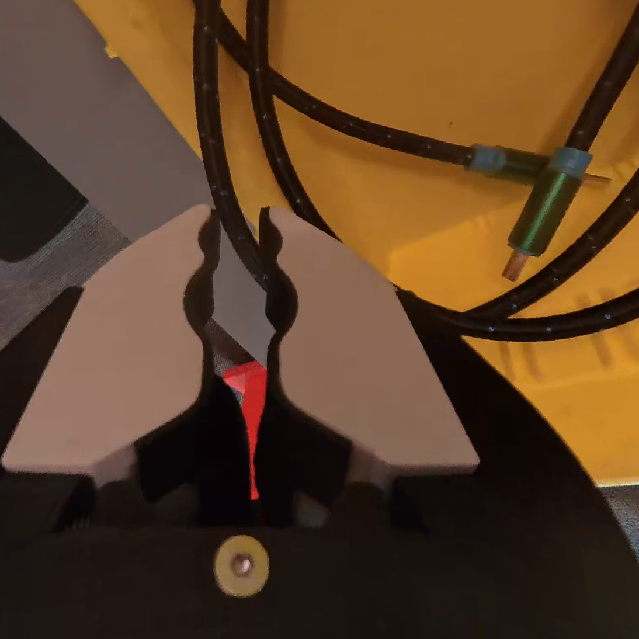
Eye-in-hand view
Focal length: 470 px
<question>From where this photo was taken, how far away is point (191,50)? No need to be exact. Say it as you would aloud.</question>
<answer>thirteen centimetres</answer>
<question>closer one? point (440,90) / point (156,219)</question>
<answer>point (440,90)</answer>
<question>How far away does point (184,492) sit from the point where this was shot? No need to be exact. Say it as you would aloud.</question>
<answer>seventeen centimetres</answer>
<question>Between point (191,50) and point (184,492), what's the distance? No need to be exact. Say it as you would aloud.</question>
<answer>fourteen centimetres</answer>
